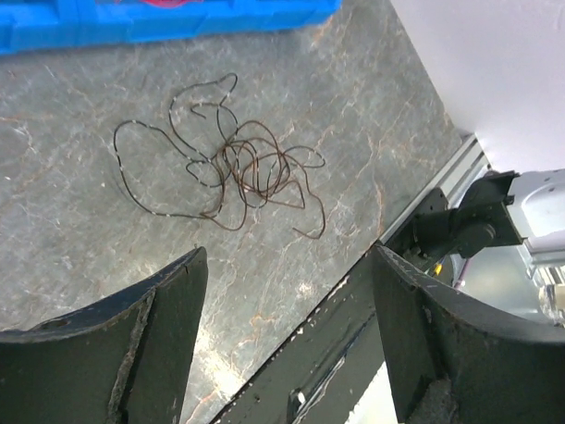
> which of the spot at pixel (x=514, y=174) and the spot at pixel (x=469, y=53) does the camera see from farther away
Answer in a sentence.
In terms of distance to the camera, between the spot at pixel (x=514, y=174) and the spot at pixel (x=469, y=53) the larger belongs to the spot at pixel (x=469, y=53).
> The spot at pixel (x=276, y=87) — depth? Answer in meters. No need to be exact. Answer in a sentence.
Measured from the camera, the spot at pixel (x=276, y=87) is 0.43 m away.
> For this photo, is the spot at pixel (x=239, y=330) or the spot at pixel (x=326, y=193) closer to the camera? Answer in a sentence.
Between the spot at pixel (x=326, y=193) and the spot at pixel (x=239, y=330), the nearer to the camera turns out to be the spot at pixel (x=239, y=330).
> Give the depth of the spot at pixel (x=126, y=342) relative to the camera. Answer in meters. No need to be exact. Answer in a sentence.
The depth at the spot at pixel (x=126, y=342) is 0.08 m.
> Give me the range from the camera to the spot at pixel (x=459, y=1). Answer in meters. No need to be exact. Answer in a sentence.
Along the camera's viewing axis, the spot at pixel (x=459, y=1) is 0.59 m out.
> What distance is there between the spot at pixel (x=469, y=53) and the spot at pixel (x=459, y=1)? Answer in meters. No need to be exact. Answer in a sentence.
The straight-line distance between the spot at pixel (x=469, y=53) and the spot at pixel (x=459, y=1) is 0.09 m.
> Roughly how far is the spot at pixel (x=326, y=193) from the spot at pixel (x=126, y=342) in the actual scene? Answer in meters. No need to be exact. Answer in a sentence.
The spot at pixel (x=326, y=193) and the spot at pixel (x=126, y=342) sit about 0.38 m from each other.
